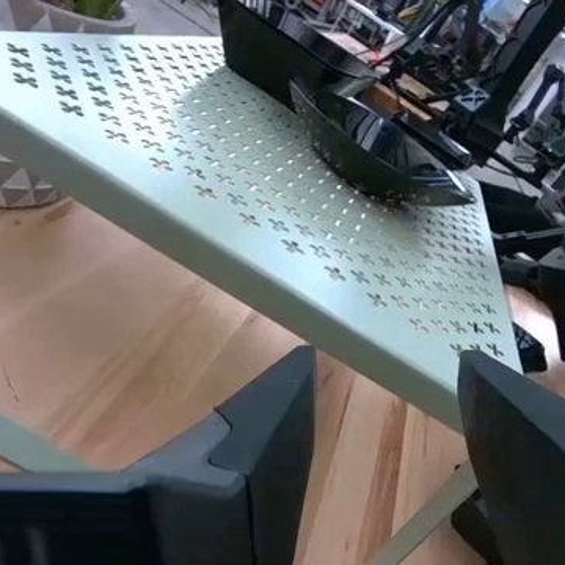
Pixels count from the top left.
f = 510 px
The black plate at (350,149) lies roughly 140 mm from the fingertips.
